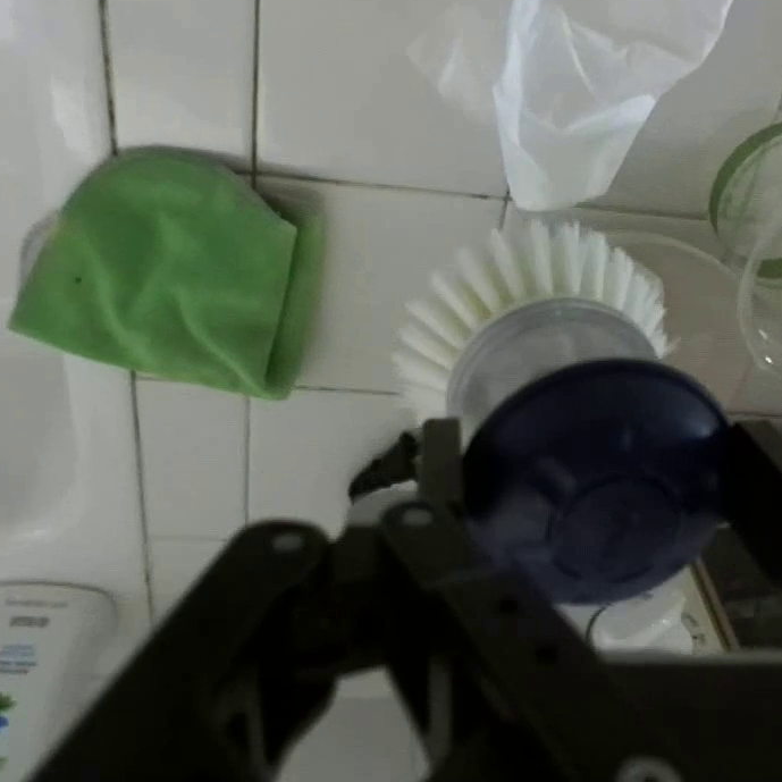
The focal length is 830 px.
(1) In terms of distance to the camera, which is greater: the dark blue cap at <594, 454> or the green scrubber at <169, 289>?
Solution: green scrubber
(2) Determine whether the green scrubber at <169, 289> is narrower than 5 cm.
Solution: No.
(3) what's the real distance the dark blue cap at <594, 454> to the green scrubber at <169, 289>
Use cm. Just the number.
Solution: 25.9
